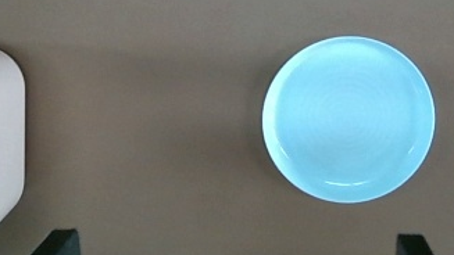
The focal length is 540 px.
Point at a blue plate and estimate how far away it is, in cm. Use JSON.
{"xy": [347, 110], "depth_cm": 58.6}
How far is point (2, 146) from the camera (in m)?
0.523
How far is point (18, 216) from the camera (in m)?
0.620
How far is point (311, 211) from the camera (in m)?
0.611
